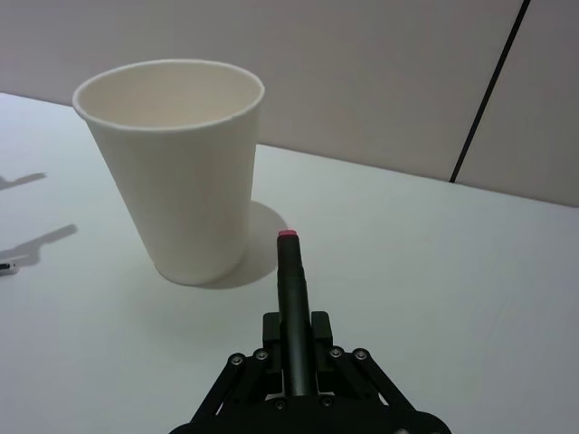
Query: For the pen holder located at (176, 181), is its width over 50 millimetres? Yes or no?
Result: Yes
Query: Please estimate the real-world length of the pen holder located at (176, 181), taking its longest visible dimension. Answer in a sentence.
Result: Lengthwise, the pen holder located at (176, 181) comes in at around 134 millimetres.
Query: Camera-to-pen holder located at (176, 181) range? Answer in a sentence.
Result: The camera depth at the pen holder located at (176, 181) is 178 millimetres.
